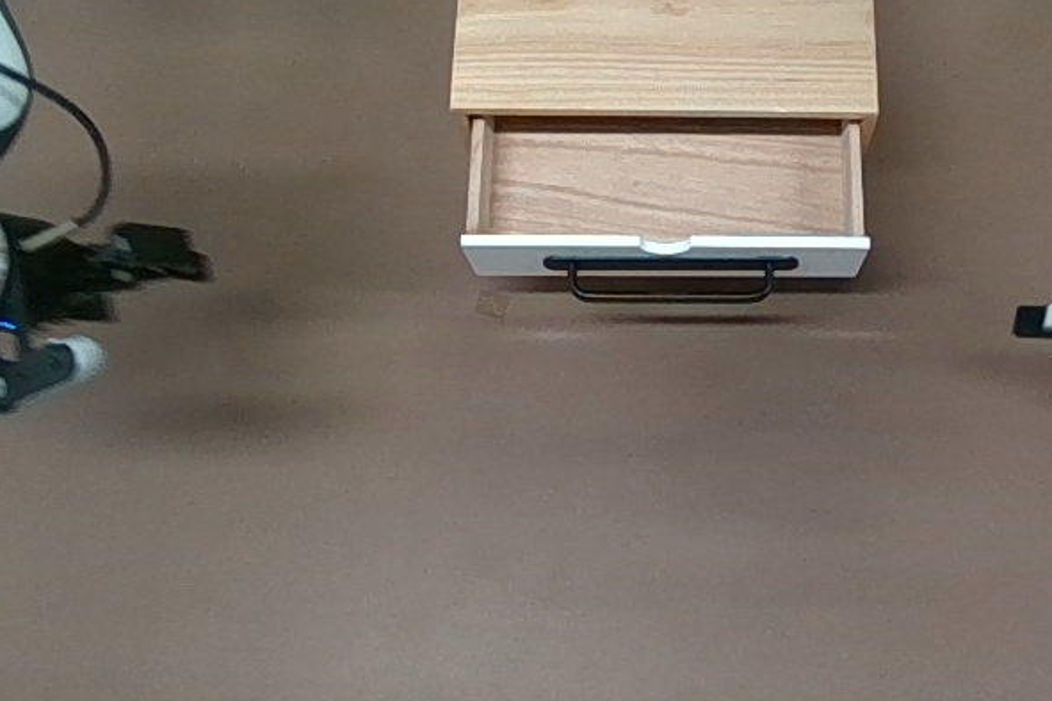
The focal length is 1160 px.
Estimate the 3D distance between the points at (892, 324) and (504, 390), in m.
0.37
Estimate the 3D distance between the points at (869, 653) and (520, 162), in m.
0.53
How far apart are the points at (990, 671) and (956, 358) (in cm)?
27.9
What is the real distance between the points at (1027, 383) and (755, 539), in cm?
29.5
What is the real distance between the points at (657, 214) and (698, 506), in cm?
26.8
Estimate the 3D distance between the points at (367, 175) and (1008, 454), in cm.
67.2
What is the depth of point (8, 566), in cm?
103.2
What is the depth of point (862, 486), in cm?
105.3
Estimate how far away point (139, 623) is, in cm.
101.4
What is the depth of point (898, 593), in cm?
102.5
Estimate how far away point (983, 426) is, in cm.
107.2
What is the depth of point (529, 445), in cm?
106.8
